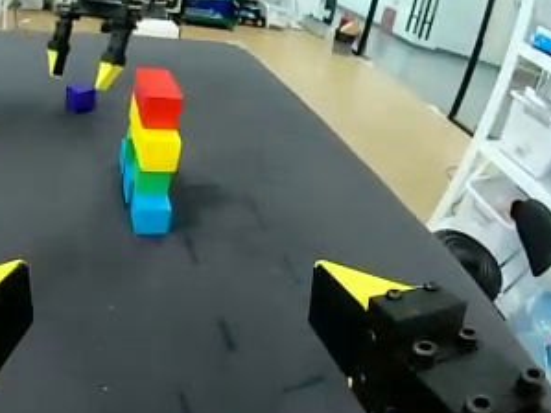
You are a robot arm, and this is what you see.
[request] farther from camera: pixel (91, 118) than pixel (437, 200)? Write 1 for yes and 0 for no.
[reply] 0
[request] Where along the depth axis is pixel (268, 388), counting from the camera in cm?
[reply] Approx. 25.4 centimeters
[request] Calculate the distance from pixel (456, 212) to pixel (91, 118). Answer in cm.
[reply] Approx. 156.1 centimeters
